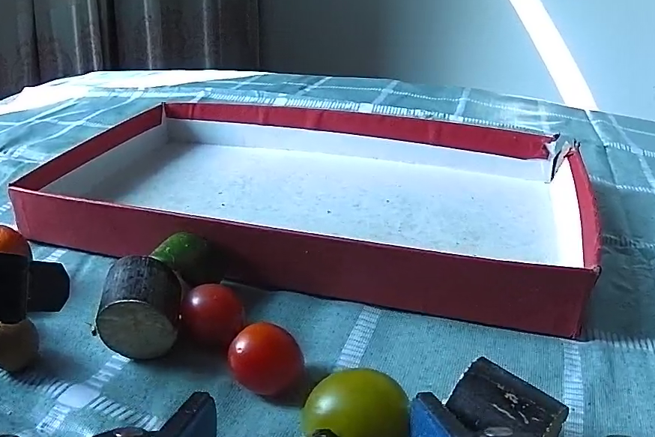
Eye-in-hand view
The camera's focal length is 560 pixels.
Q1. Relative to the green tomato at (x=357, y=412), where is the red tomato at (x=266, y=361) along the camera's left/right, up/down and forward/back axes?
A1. Left: 3.0 centimeters, up: 0.9 centimeters and forward: 4.0 centimeters.

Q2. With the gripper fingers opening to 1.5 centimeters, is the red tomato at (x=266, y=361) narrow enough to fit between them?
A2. No.

